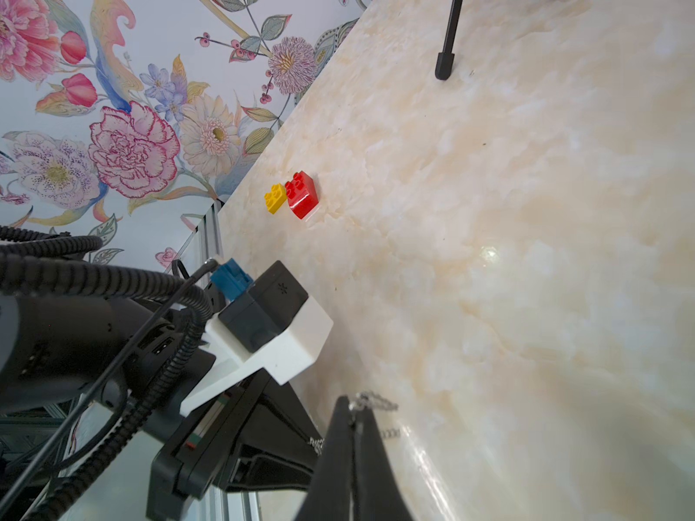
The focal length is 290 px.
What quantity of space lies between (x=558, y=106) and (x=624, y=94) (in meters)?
0.034

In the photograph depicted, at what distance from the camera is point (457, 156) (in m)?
0.239

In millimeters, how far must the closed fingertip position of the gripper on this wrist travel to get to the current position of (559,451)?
113

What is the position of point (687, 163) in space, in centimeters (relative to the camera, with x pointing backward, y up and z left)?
(-14.3, 4.6, -17.2)

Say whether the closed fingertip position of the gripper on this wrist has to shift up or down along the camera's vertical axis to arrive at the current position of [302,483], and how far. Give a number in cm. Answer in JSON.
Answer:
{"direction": "down", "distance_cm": 7.1}

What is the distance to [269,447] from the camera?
16.5 centimetres

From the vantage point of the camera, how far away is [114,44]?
42.0 cm

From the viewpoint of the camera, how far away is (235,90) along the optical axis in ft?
1.670

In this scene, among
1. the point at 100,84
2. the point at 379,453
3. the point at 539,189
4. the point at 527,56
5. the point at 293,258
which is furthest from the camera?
the point at 100,84

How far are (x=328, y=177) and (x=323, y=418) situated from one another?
24.4cm

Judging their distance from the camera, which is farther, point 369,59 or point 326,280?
point 369,59

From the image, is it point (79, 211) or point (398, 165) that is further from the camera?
point (79, 211)

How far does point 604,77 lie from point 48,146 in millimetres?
695

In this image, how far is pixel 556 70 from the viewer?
8.14 inches

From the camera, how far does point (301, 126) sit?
46.2 centimetres

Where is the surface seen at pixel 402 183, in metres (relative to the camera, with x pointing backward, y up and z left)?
(-0.271, 0.069, -0.051)

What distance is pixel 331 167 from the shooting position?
36.0 cm

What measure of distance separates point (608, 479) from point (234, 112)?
2.016 feet

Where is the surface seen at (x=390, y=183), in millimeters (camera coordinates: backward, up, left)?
(-280, 70, -41)

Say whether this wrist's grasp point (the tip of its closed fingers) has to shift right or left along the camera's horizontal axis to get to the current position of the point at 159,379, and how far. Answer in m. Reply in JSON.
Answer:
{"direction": "left", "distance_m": 0.103}

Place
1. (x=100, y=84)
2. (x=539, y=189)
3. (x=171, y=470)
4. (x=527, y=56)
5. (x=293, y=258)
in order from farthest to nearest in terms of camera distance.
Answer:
(x=100, y=84) > (x=293, y=258) > (x=527, y=56) > (x=539, y=189) > (x=171, y=470)

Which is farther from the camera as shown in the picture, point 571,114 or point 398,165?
point 398,165

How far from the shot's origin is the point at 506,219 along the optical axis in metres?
0.194

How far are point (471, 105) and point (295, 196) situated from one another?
0.210m

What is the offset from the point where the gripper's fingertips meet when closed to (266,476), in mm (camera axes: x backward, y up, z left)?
(-67, -63, 46)

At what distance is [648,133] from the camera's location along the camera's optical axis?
0.517 feet

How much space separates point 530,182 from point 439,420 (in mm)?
155
